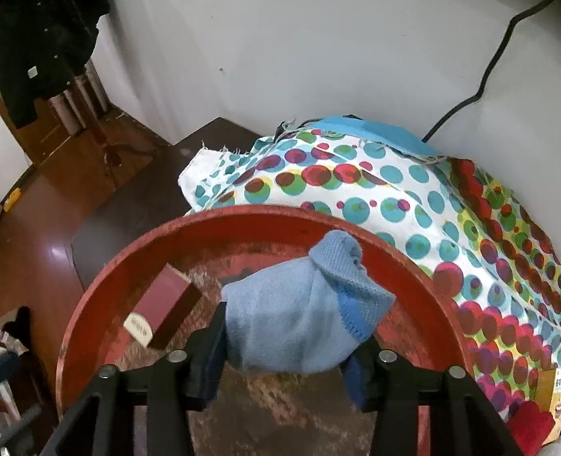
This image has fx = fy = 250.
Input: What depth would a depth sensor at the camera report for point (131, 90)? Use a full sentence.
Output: The range from the camera to point (131, 90) is 102.8 centimeters.
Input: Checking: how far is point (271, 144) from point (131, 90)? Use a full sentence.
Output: In the real scene, point (271, 144) and point (131, 90) are separated by 123.9 centimeters, point to point.
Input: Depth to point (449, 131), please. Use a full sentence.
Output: The camera sees point (449, 131) at a depth of 23.1 centimeters.
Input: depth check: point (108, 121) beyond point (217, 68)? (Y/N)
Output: Y.
